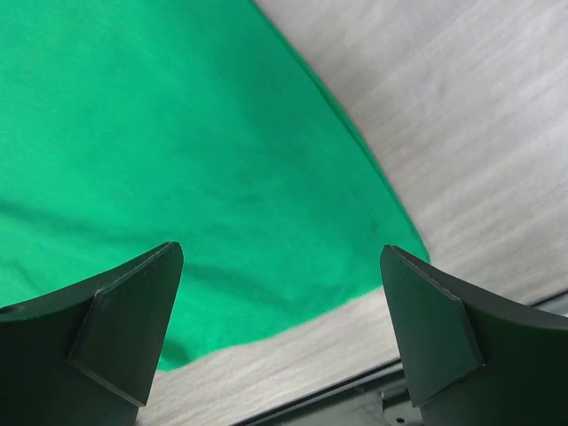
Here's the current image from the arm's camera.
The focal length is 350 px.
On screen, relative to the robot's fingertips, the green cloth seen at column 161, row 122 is higher.
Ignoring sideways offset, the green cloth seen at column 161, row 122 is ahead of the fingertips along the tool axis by 93 millimetres.
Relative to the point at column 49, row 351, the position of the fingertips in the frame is higher.
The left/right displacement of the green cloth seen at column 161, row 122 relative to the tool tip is 72 millimetres to the left.
